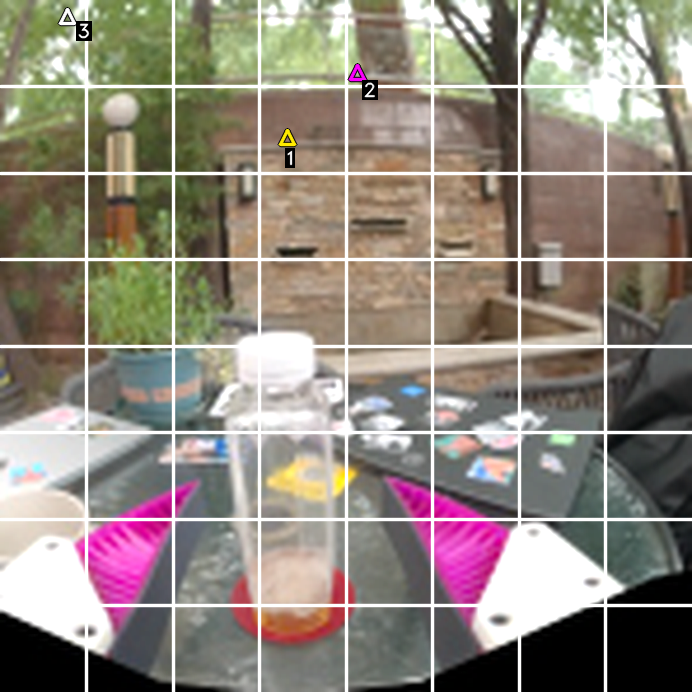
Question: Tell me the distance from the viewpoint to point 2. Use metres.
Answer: 2.90 m

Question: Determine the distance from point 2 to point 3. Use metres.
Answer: 2.62 m

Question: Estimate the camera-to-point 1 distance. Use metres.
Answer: 2.96 m

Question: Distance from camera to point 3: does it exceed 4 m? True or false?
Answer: False

